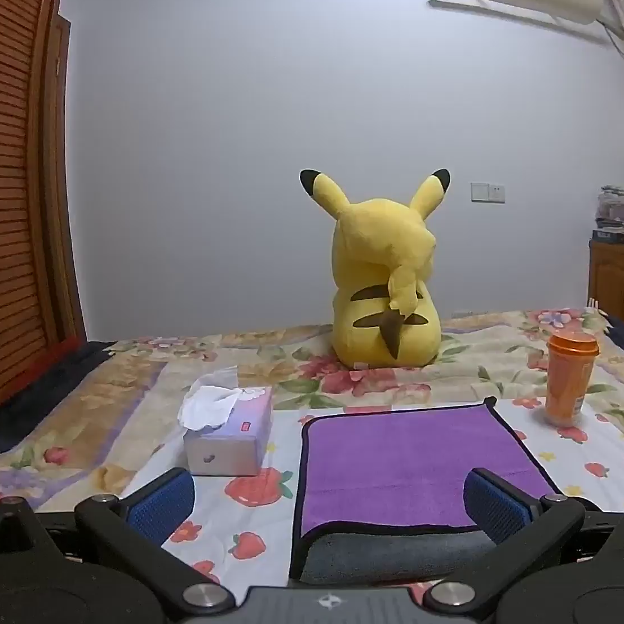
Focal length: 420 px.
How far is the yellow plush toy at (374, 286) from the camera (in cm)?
86.5
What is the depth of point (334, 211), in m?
0.90
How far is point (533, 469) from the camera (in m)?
0.46
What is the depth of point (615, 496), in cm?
38.9
